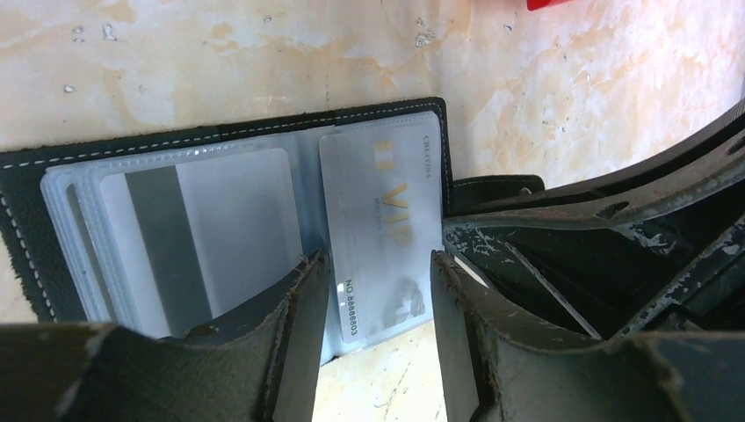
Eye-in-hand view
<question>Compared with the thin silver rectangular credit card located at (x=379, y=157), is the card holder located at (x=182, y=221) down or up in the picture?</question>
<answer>down</answer>
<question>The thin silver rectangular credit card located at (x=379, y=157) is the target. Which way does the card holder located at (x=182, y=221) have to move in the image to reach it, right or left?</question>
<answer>right</answer>
